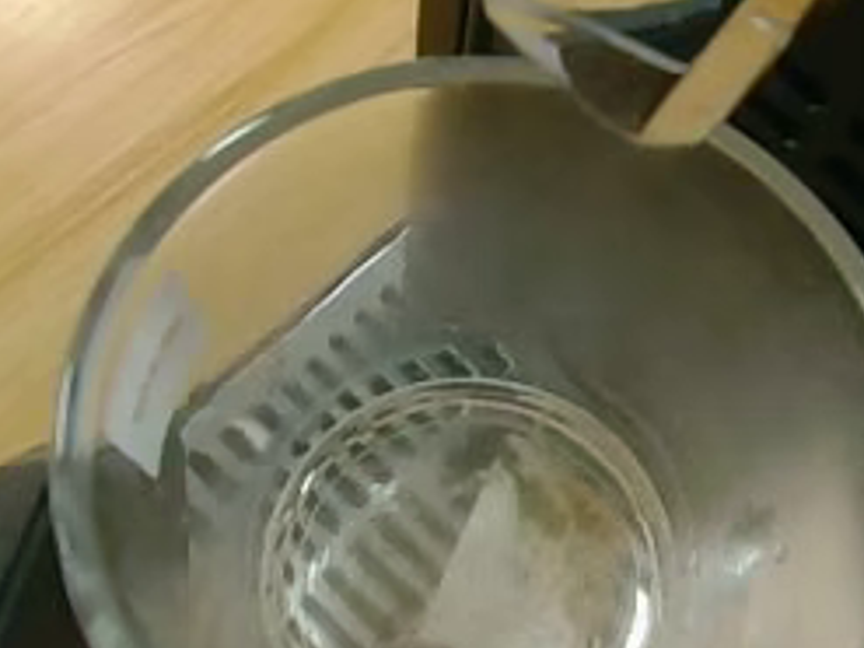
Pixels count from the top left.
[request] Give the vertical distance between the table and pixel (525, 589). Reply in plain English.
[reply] Pixel (525, 589) is 46 mm above the table.
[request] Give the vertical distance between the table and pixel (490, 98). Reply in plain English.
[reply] Measured up from the table, pixel (490, 98) is at 107 mm.
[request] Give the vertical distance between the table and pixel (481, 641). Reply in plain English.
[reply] Pixel (481, 641) is 42 mm above the table.
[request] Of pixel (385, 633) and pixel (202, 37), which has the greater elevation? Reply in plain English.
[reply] The one that's higher is pixel (385, 633).
